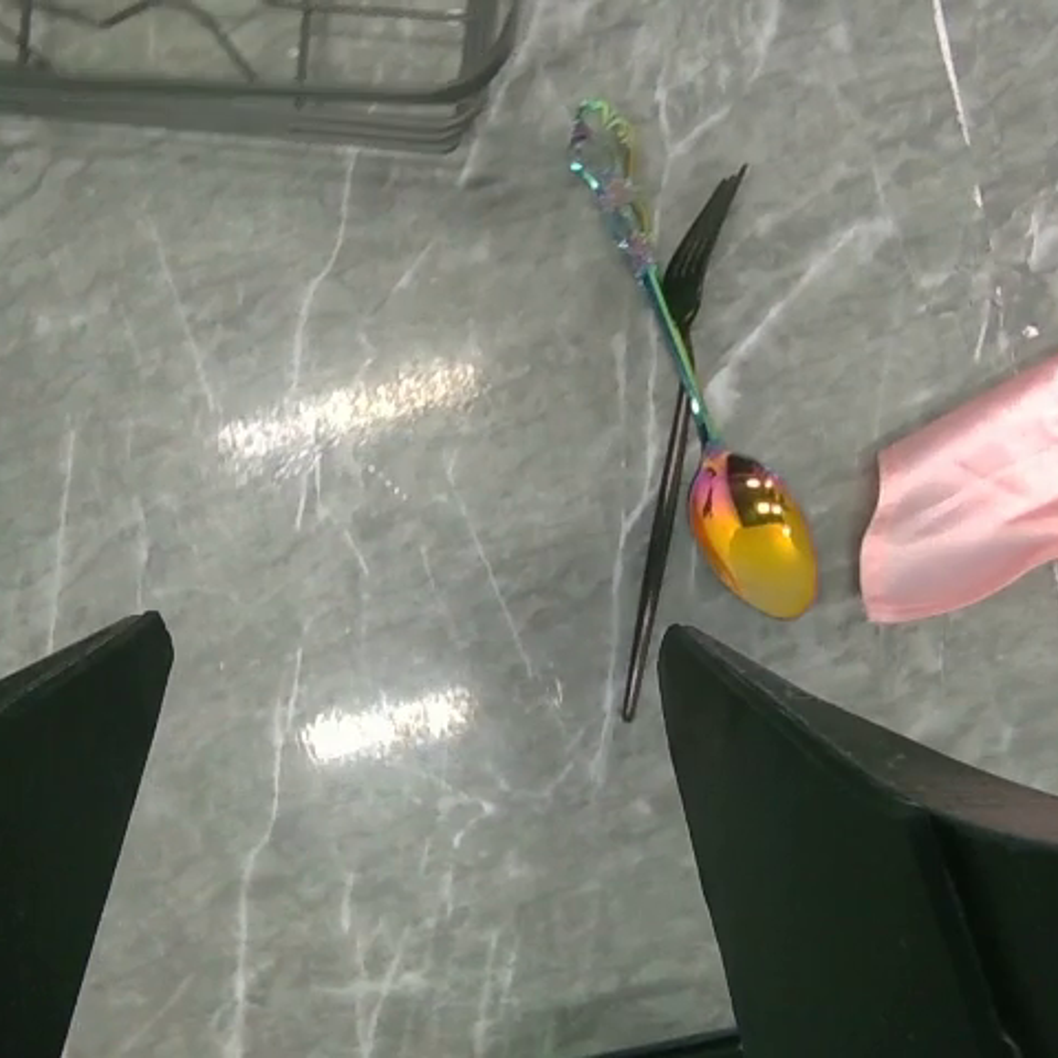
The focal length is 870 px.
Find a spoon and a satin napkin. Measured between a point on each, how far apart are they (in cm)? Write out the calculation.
Spoon: at (743, 512), depth ~ 32.1 cm
Satin napkin: at (1032, 474), depth ~ 33.6 cm
Offset across the image ~ 12.1 cm
Depth offset = 33.6 - 32.1 = 1.5 cm
Distance = sqrt(offset across the image**2 + depth offset**2) = sqrt(12.1**2 + 1.5**2) = 12.2 cm
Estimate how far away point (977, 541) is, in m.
0.339
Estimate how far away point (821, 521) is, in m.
0.342
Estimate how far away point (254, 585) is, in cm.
35.6
